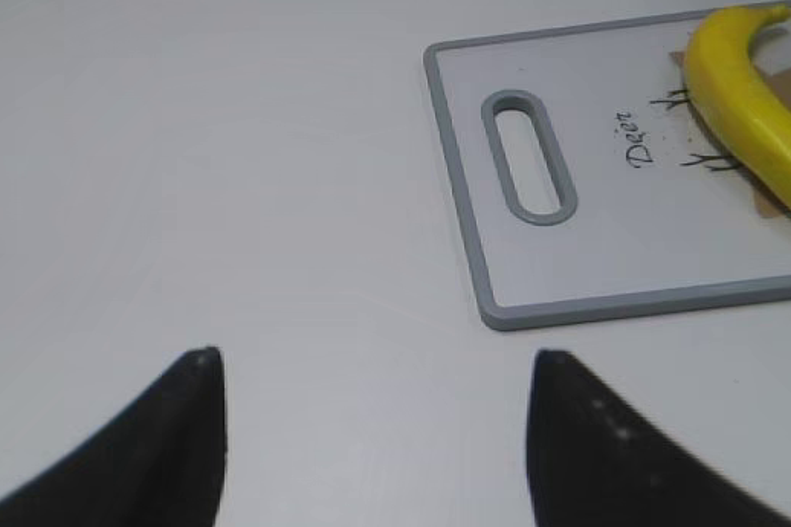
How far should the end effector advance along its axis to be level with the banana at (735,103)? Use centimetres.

32

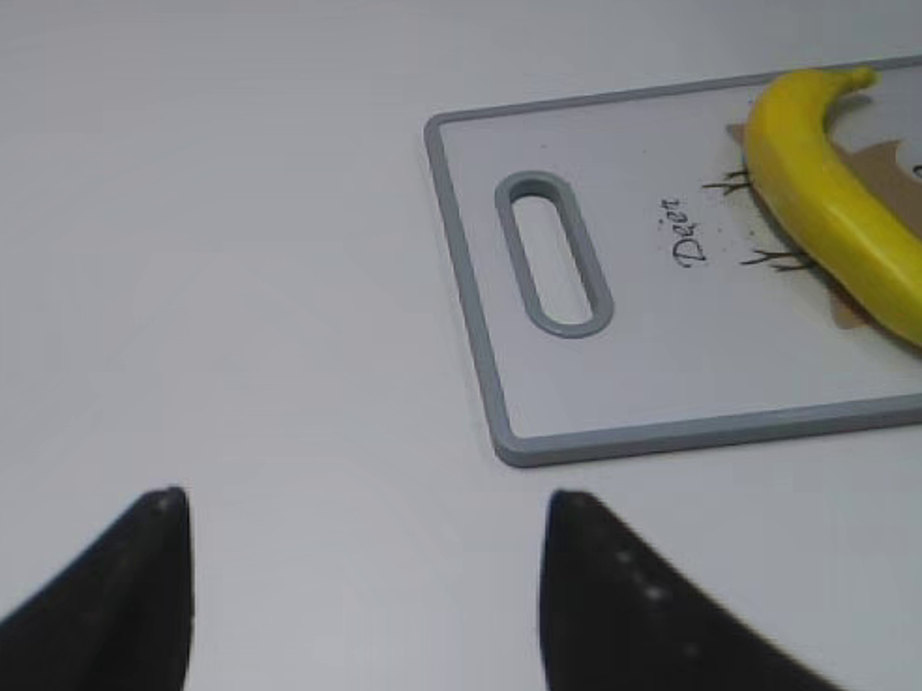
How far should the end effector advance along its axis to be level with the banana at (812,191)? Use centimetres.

31

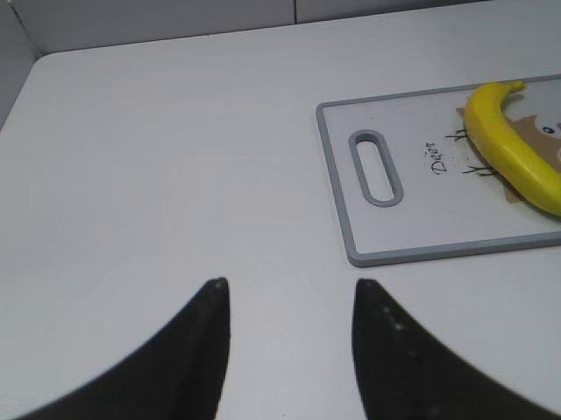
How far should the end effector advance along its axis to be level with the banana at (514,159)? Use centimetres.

29

